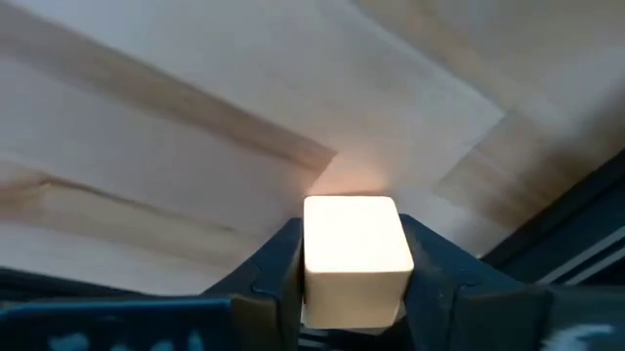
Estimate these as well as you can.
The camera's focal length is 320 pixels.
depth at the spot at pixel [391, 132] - 9 cm
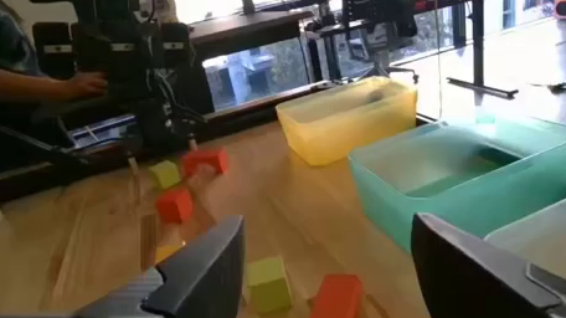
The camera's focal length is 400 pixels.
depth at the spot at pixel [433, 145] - 45 cm
